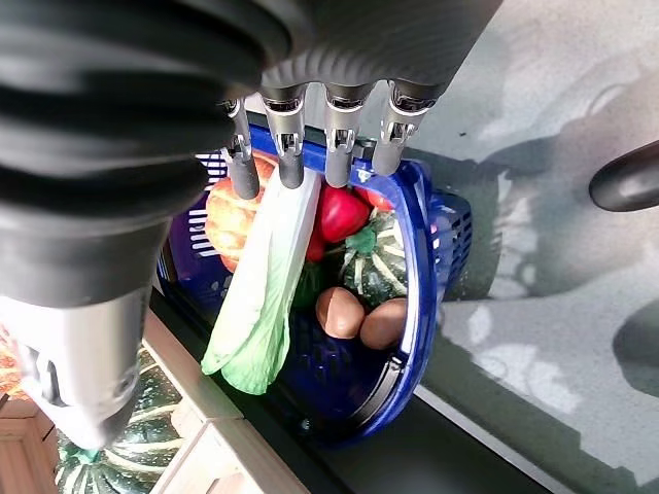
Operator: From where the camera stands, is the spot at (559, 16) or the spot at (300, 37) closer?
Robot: Closer: the spot at (300, 37)
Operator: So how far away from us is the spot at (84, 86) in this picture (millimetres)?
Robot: It's roughly 43mm from the lens.
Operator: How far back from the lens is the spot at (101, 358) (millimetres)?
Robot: 72mm, roughly.
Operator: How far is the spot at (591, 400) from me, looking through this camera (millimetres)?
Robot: Somewhere near 557mm.
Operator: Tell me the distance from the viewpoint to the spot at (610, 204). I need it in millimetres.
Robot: Roughly 455mm from the viewpoint.
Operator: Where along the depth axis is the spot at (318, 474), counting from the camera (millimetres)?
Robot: 323mm.
